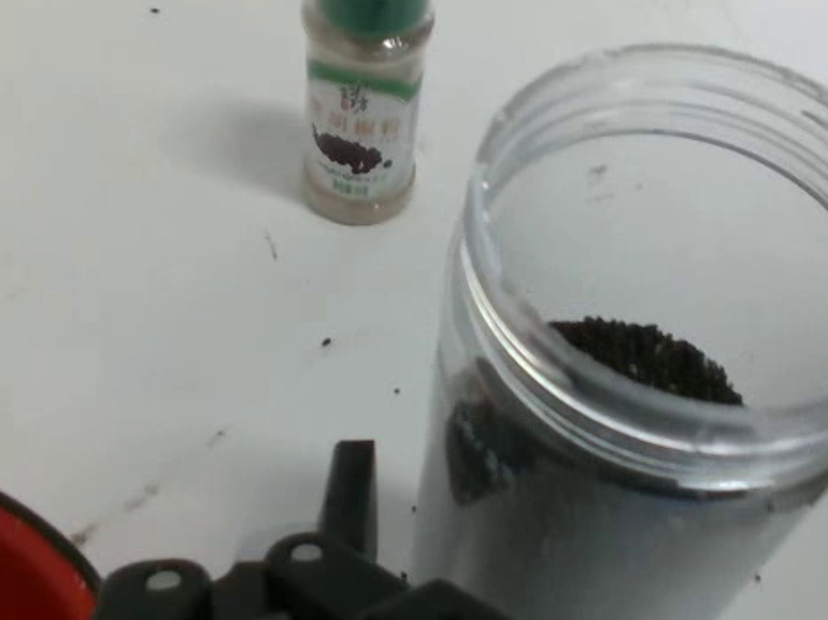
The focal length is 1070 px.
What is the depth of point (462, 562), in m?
0.189
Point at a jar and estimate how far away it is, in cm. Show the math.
Pixel: (366, 16)
Edges: (308, 74), (421, 74)
Apparent size = 421 - 308 = 113 px
Actual size ≈ 3.3 cm
Depth = focal length × actual size / apparent size = 1070 × 3.3 / 113 = 31.2 cm
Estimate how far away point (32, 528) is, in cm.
23.1
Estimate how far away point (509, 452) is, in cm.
14.8
